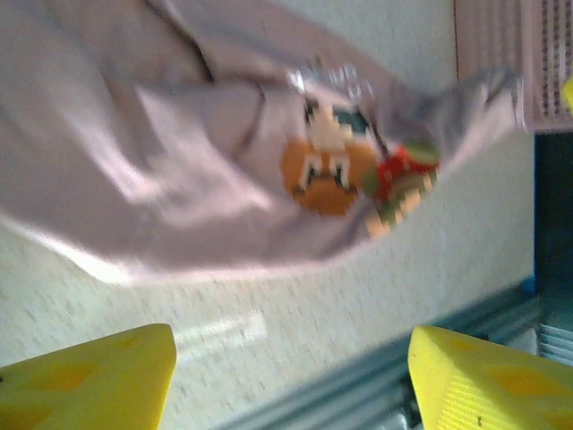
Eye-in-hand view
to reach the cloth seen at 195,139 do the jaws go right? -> no
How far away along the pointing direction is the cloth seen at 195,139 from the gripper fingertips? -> 0.147 meters
